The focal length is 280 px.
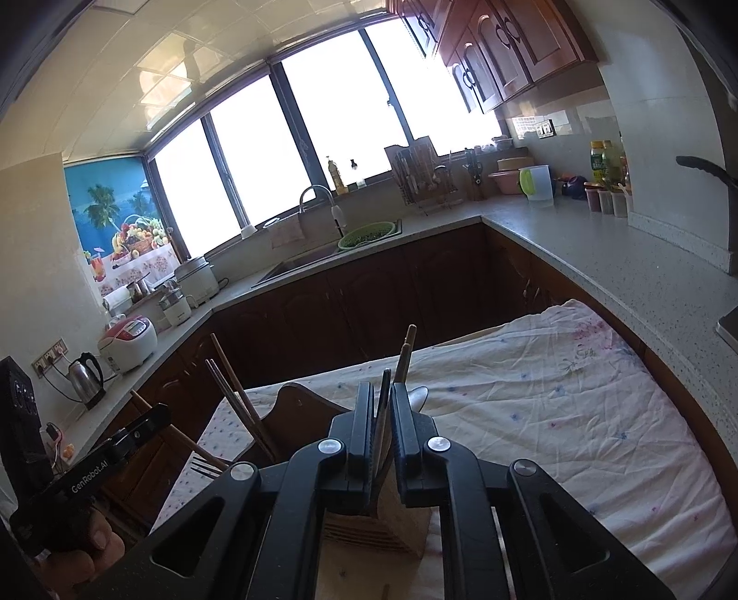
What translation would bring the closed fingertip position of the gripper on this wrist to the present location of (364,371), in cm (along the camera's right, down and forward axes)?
(-2.1, 6.3, 37.8)

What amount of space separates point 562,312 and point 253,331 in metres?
1.430

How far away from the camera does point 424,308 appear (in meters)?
1.311

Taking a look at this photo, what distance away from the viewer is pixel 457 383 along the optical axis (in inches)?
15.77

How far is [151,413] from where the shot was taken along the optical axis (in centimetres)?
15.6

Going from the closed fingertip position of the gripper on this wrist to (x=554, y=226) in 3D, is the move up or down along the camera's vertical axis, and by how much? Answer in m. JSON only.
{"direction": "up", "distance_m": 0.300}

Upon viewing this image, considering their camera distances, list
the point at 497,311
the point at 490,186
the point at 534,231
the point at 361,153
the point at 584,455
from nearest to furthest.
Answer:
the point at 584,455, the point at 534,231, the point at 497,311, the point at 490,186, the point at 361,153

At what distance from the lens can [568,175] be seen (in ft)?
3.351

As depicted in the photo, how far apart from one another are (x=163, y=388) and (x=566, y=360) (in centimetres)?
138.0

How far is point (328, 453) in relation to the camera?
7.5 cm

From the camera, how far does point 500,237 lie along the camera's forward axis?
0.921m

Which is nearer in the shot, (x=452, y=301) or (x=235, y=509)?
(x=235, y=509)

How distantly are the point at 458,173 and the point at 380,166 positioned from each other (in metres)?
0.564

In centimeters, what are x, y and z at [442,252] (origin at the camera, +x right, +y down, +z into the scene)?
(29.2, -27.7, 118.5)

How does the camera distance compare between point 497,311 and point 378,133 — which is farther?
point 378,133

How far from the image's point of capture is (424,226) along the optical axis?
120.8cm

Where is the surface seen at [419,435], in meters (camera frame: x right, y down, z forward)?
(0.015, 0.039, 0.087)

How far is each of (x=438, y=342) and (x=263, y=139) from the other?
5.962ft

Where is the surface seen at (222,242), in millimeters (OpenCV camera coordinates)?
(-1230, -599, 2005)

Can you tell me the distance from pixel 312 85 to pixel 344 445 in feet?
7.137

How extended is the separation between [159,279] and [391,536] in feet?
7.648

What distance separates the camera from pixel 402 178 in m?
1.381

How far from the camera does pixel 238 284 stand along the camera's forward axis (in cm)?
172.4

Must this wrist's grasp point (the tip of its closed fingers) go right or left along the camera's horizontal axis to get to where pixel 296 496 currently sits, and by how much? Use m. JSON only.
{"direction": "left", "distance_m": 0.020}

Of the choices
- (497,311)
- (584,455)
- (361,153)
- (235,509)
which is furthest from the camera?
(361,153)

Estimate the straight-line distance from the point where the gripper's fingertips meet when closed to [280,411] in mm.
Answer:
130
